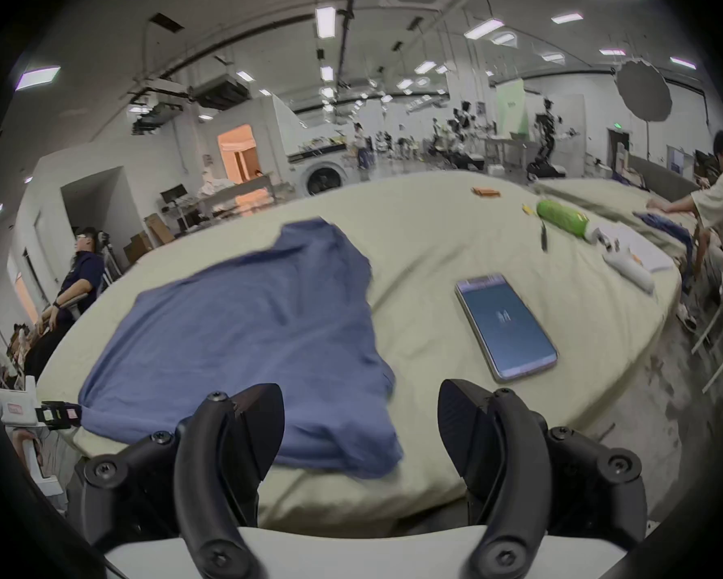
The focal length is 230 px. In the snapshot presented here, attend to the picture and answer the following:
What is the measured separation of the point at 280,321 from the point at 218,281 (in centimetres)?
25.9

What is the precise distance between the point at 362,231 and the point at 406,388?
0.391 meters

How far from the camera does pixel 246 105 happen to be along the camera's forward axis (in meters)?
4.785

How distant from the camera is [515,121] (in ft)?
11.031

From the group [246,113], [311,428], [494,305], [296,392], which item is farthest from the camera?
[246,113]

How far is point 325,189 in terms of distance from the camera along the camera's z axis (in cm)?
220.5

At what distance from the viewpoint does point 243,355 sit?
264mm

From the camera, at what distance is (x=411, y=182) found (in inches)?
35.28

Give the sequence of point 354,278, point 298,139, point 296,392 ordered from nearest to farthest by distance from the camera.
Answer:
point 296,392 < point 354,278 < point 298,139

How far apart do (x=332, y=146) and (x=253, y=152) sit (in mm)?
5687

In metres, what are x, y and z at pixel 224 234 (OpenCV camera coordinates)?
(-0.554, -0.218, 0.812)

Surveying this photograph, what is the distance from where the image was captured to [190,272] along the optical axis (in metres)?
0.548

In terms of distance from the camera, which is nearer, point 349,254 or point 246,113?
point 349,254

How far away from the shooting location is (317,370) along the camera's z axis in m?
0.226

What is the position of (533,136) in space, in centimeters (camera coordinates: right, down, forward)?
(347.5, -304.3, 307.7)

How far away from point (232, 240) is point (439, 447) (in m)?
0.814

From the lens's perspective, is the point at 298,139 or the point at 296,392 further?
the point at 298,139

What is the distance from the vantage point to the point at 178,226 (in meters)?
4.765

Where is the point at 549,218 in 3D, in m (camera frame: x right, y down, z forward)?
(0.435, -0.159, 0.400)

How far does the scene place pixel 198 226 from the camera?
488.3 centimetres

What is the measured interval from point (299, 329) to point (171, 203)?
6608 mm

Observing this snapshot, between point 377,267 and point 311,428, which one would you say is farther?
point 377,267

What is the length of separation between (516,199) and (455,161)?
4513mm
